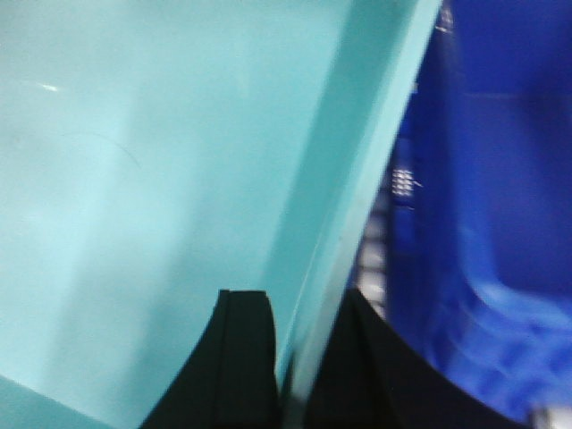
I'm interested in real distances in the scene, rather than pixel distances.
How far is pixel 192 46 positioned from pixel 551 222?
17.35 inches

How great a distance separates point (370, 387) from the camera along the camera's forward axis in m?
0.081

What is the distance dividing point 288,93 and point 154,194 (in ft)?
0.256

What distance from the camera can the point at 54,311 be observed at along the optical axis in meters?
0.212

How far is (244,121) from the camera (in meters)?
0.202

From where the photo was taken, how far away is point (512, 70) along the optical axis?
1.791ft

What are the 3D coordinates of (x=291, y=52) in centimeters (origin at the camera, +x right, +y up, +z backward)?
(0.3, 6.6, -19.8)

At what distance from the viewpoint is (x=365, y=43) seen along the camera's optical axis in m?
0.191

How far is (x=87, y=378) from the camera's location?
0.211 m

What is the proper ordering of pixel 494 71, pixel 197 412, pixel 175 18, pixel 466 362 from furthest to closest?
pixel 494 71
pixel 466 362
pixel 175 18
pixel 197 412

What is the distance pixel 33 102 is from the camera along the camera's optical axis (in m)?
0.213

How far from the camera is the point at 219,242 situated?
0.203 meters

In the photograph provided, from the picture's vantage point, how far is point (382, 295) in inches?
16.93

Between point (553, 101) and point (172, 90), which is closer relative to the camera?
point (172, 90)

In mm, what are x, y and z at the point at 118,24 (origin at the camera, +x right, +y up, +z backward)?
(-78, 82, -209)

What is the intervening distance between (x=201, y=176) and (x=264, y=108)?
43 millimetres

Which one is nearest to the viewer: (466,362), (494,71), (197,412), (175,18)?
(197,412)

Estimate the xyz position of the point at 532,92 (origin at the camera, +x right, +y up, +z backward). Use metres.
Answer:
(0.315, 0.137, -0.570)

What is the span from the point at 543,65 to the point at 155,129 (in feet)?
1.672

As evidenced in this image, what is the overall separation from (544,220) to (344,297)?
1.503ft

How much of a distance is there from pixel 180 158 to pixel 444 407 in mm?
165

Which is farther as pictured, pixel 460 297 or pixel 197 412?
pixel 460 297

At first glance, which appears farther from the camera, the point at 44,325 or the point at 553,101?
the point at 553,101
